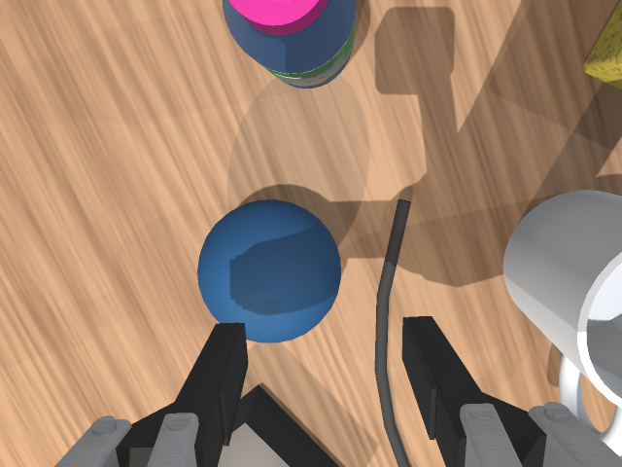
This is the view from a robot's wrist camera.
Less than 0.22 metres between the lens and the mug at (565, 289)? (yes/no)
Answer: Yes.
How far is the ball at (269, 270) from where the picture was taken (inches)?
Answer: Maybe 7.1 inches.
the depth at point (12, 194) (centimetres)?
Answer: Somewhere near 25.1 centimetres.
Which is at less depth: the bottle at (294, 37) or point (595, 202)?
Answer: Looks like the bottle at (294, 37).
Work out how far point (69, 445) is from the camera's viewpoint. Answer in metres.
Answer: Maybe 0.285 metres.
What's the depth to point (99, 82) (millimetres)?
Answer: 234 millimetres, roughly.
